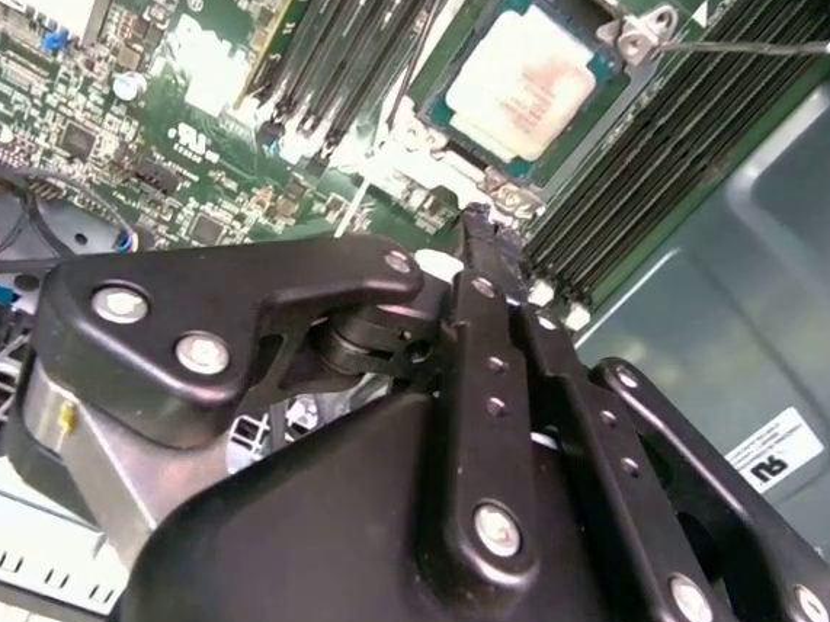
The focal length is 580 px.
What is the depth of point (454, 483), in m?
0.065
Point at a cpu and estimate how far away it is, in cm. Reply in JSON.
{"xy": [529, 83], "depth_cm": 20.4}
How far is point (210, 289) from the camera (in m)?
0.080
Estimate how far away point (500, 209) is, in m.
0.232
